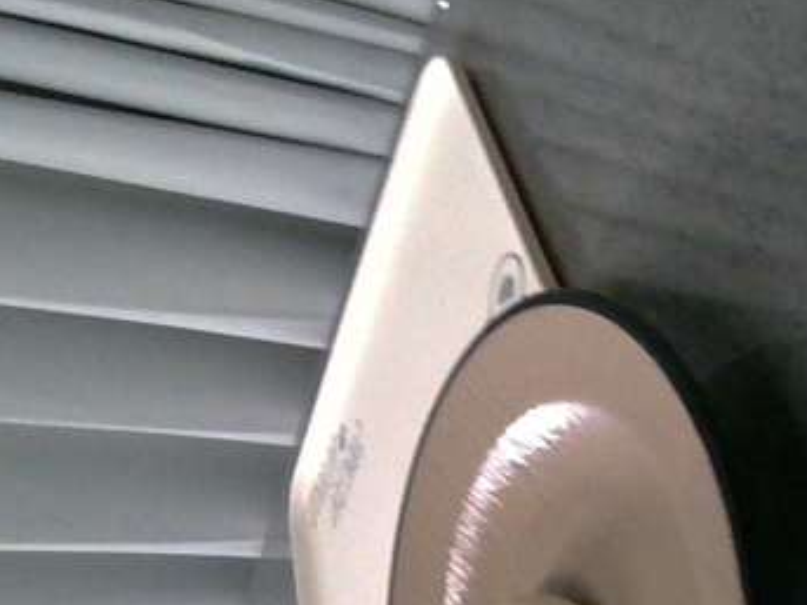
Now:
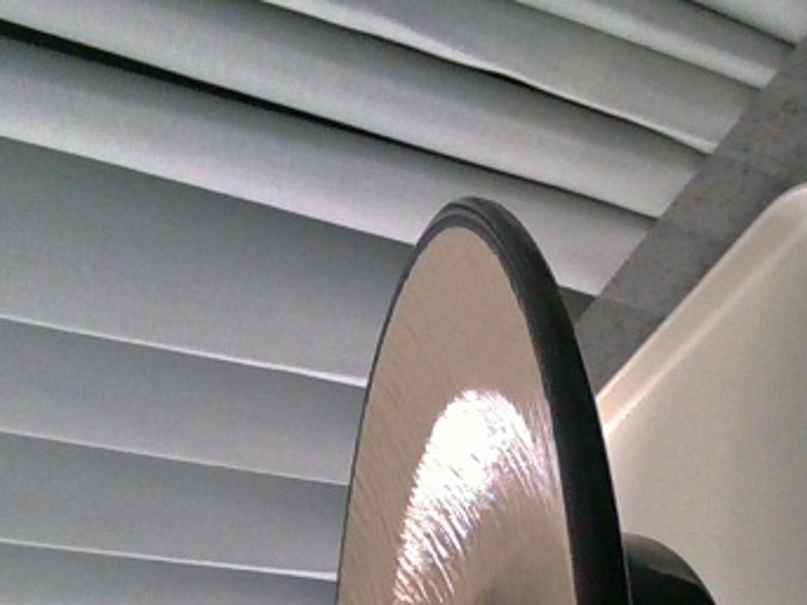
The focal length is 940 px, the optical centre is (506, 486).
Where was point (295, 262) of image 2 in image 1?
[157, 238]
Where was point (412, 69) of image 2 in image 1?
[211, 72]
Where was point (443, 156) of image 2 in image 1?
[241, 134]
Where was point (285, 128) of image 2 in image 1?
[138, 127]
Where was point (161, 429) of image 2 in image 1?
[74, 409]
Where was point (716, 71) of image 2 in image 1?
[388, 46]
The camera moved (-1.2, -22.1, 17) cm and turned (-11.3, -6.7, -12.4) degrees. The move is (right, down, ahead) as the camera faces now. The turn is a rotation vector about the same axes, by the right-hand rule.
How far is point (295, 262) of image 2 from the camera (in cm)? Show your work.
In image 1: (157, 238)
Lens distortion: small
Corrected for the turn = (157, 238) rotated by (11.3, 6.7, 12.4) degrees = (338, -24)
Disparity in y = -24 - 262 = -286 px
Pixels from centre = -24 - 486 = -510 px
Depth = (focal length * move down - pixels from centre * move ahead) / disparity = (940 * (-22.1) - (-510) * 17) / (-286) = (-20774 - (-8670)) / (-286) = -12104 / (-286) = 42.3 cm
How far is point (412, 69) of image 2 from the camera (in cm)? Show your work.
In image 1: (211, 72)
Lens distortion: small
Corrected for the turn = (211, 72) rotated by (11.3, 6.7, 12.4) degrees = (424, -208)
Disparity in y = -208 - 69 = -277 px
Pixels from centre = -208 - 486 = -694 px
Depth = (focal length * move down - pixels from centre * move ahead) / disparity = (940 * (-22.1) - (-694) * 17) / (-277) = (-20774 - (-11798)) / (-277) = -8976 / (-277) = 32.4 cm
